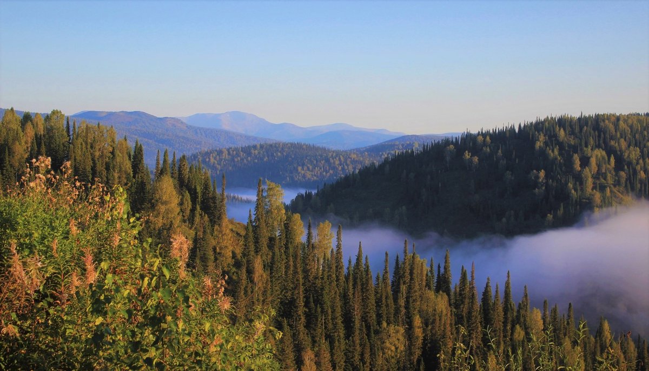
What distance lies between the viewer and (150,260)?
1510 centimetres

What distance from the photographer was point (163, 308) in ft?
45.7

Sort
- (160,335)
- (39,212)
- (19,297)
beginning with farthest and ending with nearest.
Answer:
1. (39,212)
2. (19,297)
3. (160,335)

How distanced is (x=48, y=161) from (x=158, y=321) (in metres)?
13.3

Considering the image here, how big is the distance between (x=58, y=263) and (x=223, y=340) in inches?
241

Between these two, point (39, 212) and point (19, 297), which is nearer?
point (19, 297)

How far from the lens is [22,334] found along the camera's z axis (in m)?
15.8

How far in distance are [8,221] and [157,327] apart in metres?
9.63

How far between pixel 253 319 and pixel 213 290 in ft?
10.4

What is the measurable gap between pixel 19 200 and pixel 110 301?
10444mm

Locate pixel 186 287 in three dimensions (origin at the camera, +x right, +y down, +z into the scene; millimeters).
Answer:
(-4021, 2974, 15758)

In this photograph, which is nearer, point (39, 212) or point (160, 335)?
point (160, 335)

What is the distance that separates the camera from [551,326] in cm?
2567

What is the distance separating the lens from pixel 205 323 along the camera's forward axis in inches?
611

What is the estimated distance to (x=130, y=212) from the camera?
1894cm

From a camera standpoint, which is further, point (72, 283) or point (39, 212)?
point (39, 212)

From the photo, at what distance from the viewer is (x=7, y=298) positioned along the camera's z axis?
16328 millimetres

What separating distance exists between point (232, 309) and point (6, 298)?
7.70 meters

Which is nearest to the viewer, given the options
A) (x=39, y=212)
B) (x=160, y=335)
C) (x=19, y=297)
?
(x=160, y=335)

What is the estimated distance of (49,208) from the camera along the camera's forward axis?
841 inches

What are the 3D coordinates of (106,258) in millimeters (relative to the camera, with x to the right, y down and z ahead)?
(-6762, 2246, 16781)

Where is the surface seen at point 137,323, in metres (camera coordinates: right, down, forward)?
(-5.27, 3.86, 15.23)

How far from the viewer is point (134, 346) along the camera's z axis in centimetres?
1366
